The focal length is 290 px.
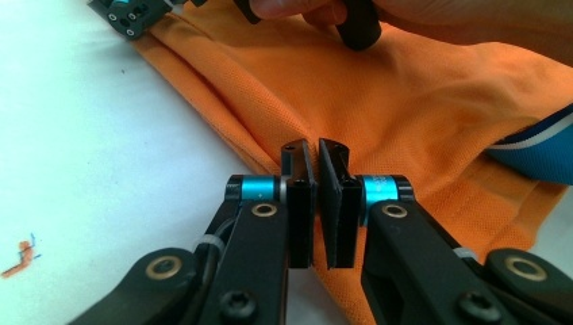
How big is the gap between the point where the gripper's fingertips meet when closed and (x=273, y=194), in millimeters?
32

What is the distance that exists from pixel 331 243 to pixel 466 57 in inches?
7.25

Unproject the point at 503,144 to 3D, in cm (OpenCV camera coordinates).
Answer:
(10.5, -0.9, 14.1)

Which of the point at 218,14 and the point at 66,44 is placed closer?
the point at 66,44

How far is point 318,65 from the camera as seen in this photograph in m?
0.17

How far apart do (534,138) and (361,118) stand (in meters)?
0.08

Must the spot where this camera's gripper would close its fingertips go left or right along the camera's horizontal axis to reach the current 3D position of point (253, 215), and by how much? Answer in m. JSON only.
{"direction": "left", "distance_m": 0.018}

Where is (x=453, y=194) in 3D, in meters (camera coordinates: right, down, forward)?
(0.074, 0.014, 0.130)

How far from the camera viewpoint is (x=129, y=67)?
0.501ft

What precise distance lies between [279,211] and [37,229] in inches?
3.52

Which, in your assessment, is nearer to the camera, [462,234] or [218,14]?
[462,234]

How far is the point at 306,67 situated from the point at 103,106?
0.349 feet

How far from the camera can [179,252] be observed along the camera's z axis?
62mm

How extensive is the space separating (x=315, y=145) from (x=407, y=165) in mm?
44

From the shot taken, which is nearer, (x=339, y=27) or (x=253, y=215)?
(x=253, y=215)

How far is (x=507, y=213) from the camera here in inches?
4.88

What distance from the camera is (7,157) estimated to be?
11.3 cm

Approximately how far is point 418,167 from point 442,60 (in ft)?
0.35

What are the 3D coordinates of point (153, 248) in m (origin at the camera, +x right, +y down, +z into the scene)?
(-0.047, 0.031, 0.104)

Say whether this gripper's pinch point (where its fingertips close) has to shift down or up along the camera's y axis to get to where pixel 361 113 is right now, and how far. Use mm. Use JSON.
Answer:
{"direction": "up", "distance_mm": 33}

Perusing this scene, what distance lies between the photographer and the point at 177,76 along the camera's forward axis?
0.14 m

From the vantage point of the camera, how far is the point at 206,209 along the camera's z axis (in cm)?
11.6

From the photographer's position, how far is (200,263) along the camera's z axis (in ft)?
0.20

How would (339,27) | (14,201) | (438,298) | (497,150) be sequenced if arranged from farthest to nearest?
(339,27) > (497,150) > (14,201) > (438,298)

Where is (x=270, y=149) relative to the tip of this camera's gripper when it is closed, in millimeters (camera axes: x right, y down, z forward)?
(-16, -13, 5)

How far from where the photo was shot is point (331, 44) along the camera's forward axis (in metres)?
0.19

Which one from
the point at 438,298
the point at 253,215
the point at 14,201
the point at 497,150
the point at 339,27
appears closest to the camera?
the point at 438,298
